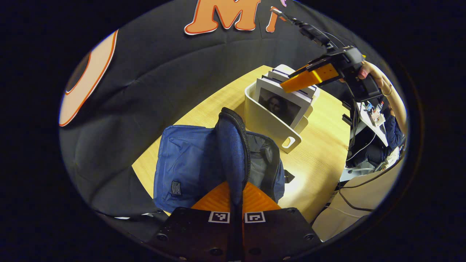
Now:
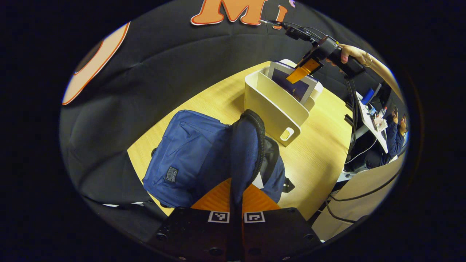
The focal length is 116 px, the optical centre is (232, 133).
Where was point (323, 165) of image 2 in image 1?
[325, 168]
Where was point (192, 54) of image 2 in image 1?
[188, 67]
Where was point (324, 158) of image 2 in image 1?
[325, 160]
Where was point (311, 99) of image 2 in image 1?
[310, 107]
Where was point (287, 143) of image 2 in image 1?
[289, 150]
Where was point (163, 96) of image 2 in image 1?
[163, 111]
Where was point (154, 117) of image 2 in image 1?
[155, 133]
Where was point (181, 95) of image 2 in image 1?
[181, 108]
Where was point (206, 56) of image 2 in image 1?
[202, 68]
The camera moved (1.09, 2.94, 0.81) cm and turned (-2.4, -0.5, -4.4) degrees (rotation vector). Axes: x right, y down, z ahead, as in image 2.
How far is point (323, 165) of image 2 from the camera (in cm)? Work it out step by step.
In image 1: (325, 168)
Lens distortion: too large to triangulate
Estimated depth ~ 34.2 cm
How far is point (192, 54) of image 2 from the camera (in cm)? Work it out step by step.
In image 1: (188, 67)
Lens distortion: too large to triangulate
Estimated depth ~ 28.0 cm
